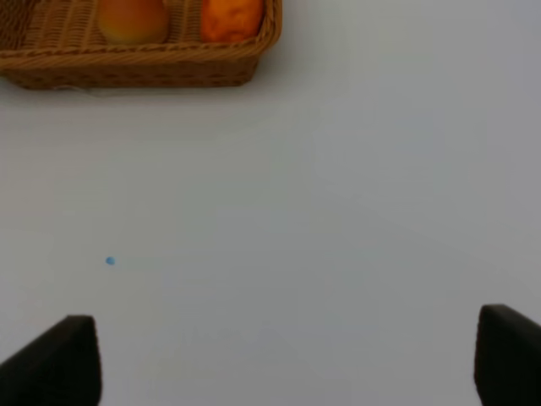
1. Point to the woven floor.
not in the image
2. So is the point at (440, 158) further from the camera than 1 meter, would you say? Yes or no?
no
